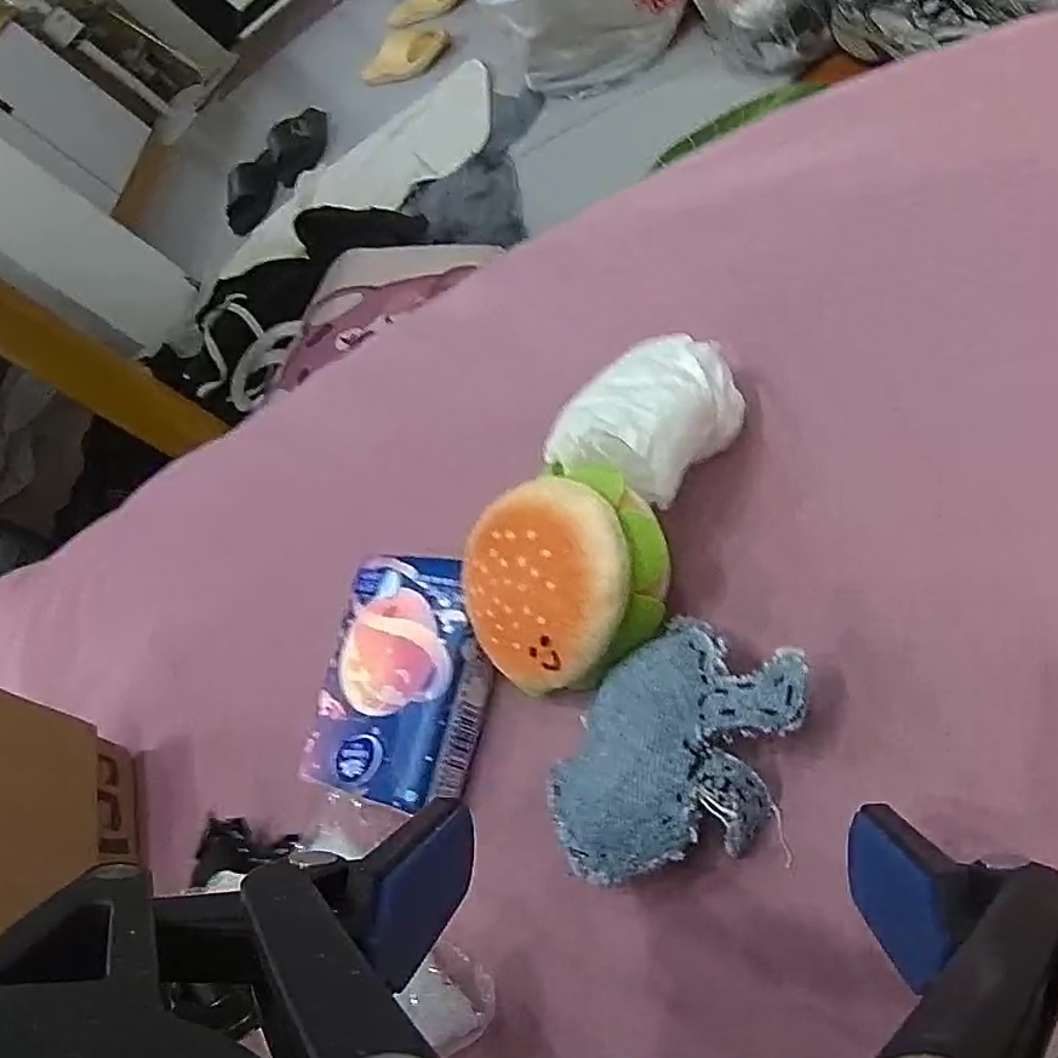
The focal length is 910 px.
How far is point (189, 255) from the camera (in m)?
1.68
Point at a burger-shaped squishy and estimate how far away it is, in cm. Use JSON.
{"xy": [568, 568], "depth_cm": 20.0}
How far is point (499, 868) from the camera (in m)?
0.22
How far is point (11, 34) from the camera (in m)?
1.67
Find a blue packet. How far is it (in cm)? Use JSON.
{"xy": [406, 688], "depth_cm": 23.7}
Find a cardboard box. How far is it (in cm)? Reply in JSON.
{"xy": [29, 793], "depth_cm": 27.4}
